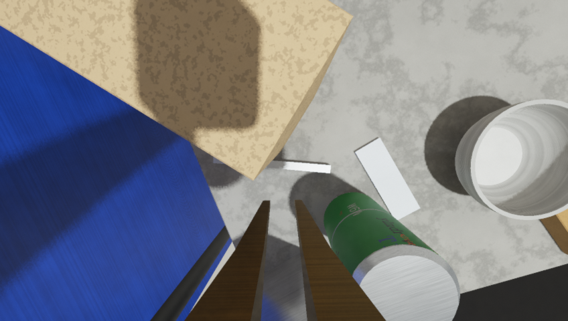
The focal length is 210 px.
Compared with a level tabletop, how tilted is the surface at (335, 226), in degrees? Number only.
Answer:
90
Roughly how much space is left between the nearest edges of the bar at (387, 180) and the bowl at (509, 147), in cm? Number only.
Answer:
4.4
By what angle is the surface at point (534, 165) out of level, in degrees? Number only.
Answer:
51
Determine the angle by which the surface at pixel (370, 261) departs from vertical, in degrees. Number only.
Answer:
44
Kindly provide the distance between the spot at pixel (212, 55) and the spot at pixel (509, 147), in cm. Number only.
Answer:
29.8
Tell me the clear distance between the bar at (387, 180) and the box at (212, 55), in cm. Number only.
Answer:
7.1
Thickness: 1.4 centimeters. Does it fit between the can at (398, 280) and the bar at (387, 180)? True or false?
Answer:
False
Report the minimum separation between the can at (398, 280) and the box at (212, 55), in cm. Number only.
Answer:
8.1
